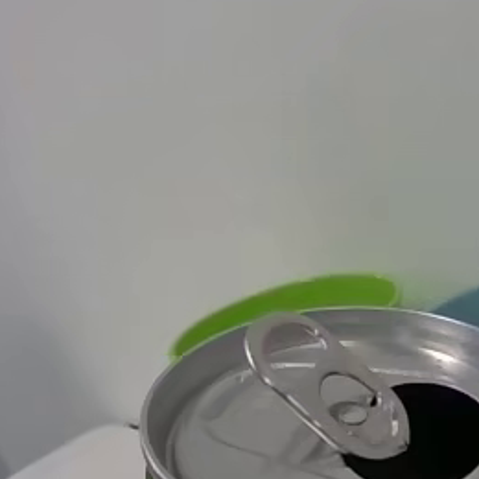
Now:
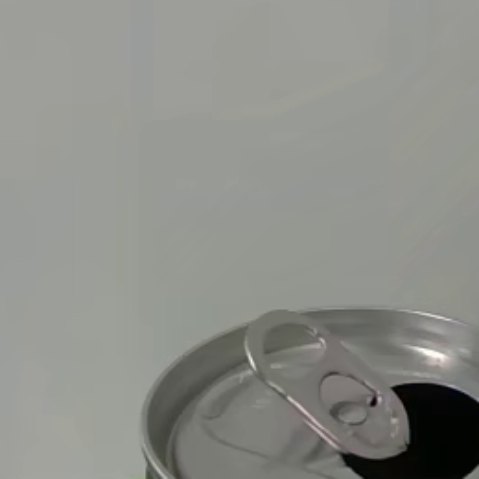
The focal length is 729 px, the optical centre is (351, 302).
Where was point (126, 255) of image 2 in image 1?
[264, 115]
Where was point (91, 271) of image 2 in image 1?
[231, 139]
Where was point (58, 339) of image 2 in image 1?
[196, 212]
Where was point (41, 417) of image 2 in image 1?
[174, 292]
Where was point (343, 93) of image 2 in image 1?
out of view
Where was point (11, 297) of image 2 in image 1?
[152, 187]
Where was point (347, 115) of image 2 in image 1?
out of view
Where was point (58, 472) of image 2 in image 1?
hidden
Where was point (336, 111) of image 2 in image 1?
out of view
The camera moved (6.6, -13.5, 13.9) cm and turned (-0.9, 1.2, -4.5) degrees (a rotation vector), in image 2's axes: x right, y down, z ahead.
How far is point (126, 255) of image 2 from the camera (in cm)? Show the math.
In image 1: (264, 115)
Lens distortion: small
Corrected for the turn = (264, 115) rotated by (0.9, -1.2, 4.5) degrees = (264, 95)
Shift in y = 95 − 255 = -160 px
Pixels from centre = 95 − 302 = -207 px
Depth = (focal length × move down − pixels from centre × move ahead) ÷ shift = (729 × (-13.5) − (-207) × 13.9) ÷ (-160) = (-9841.5 − (-2877.3)) ÷ (-160) = -6964.2 ÷ (-160) = 43.5 cm
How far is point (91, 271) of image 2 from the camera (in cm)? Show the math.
In image 1: (231, 139)
Lens distortion: small
Corrected for the turn = (231, 139) rotated by (0.9, -1.2, 4.5) degrees = (229, 117)
Shift in y = 117 − 271 = -154 px
Pixels from centre = 117 − 302 = -185 px
Depth = (focal length × move down − pixels from centre × move ahead) ÷ shift = (729 × (-13.5) − (-185) × 13.9) ÷ (-154) = (-9841.5 − (-2571.5)) ÷ (-154) = -7270 ÷ (-154) = 47.2 cm
